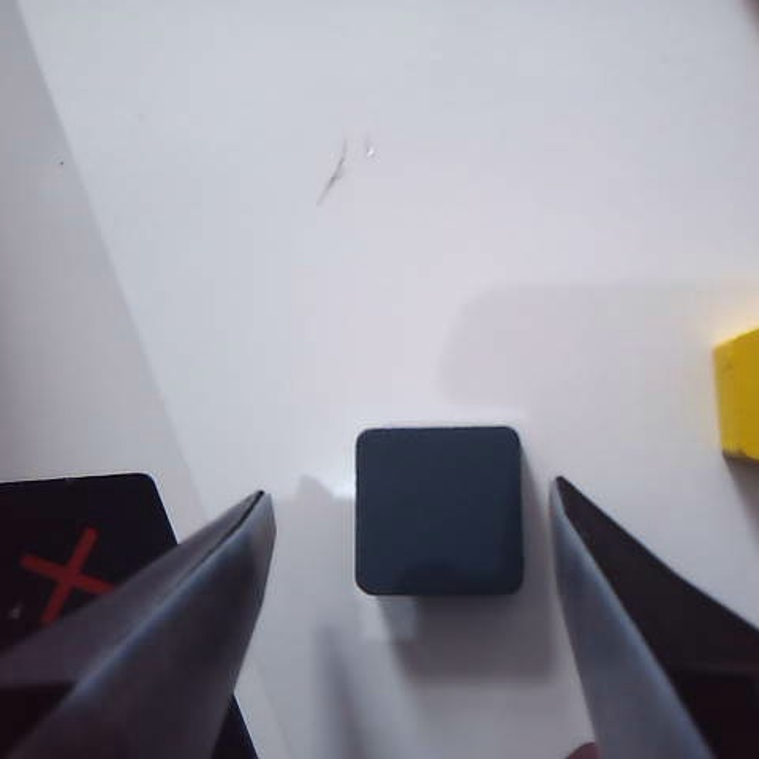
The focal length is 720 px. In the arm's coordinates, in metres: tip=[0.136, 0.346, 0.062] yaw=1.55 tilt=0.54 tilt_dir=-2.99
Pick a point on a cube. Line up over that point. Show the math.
Cube: at (438, 509)
Spot straight below the gripper: (409, 504)
Error right in the image ~ 0.005 m
Error up in the image ~ 0.000 m
Image right, in the arm's axes = (cos(yaw), sin(yaw)) = (cos(1.55), sin(1.55)) = (0.021, 1.000)
Image up, in the arm's axes = (-sin(yaw), cos(yaw)) = (-1.000, 0.021)
Move = error right * image right + error up * image up = 0.005 * (0.021, 1.000) + 0.000 * (-1.000, 0.021) = (0.000, 0.005) m
Target = tip + move = (0.136, 0.346) + (0.000, 0.005) = (0.136, 0.351) m
Length of the move = sqrt(0.000**2 + 0.005**2) = 0.005 m
Lined up to begin with (within 0.02 m)? 0.005 < 0.02, so yes
